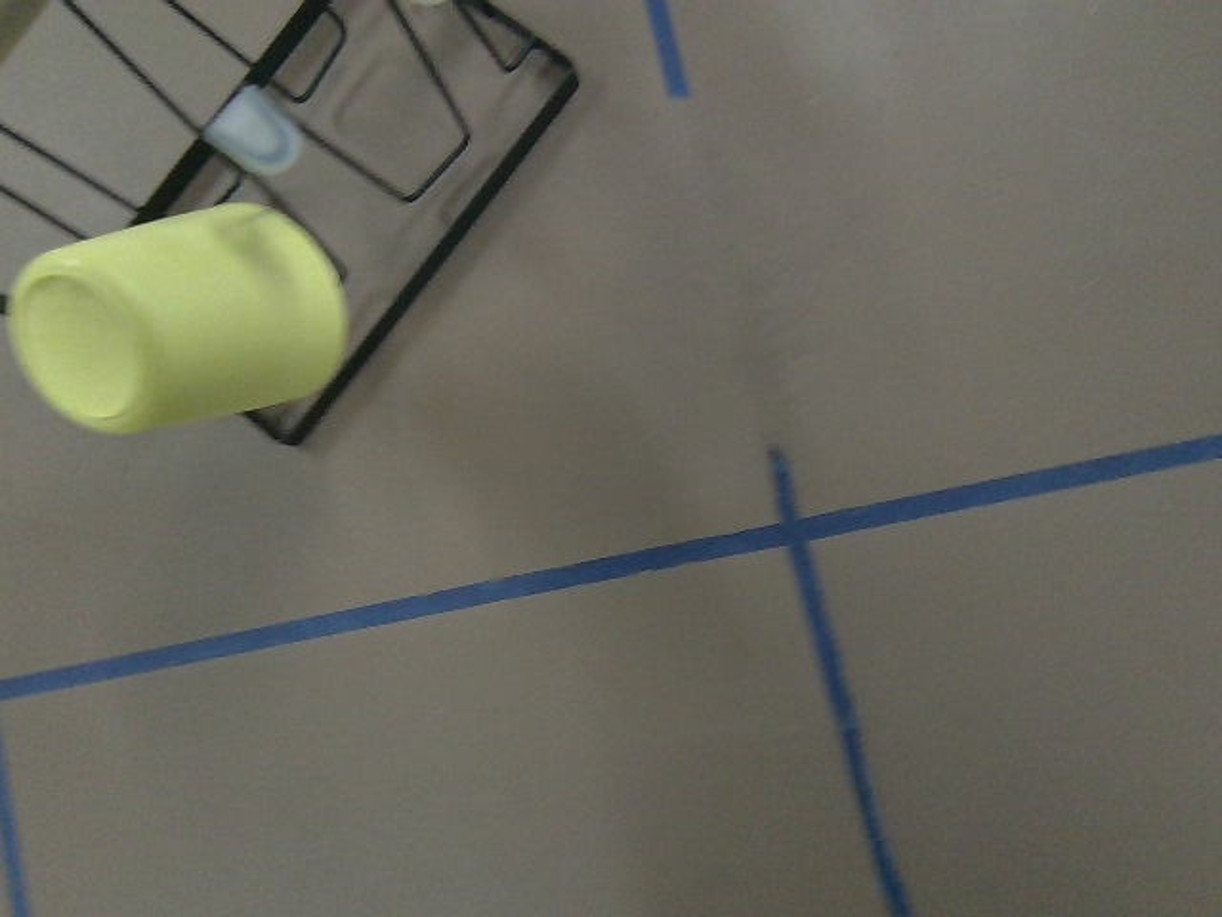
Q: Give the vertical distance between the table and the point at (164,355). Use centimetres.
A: 13.6 cm
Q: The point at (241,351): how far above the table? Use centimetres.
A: 11.2 cm
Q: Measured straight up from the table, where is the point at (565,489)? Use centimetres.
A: 0.0 cm
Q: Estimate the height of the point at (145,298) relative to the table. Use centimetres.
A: 14.2 cm
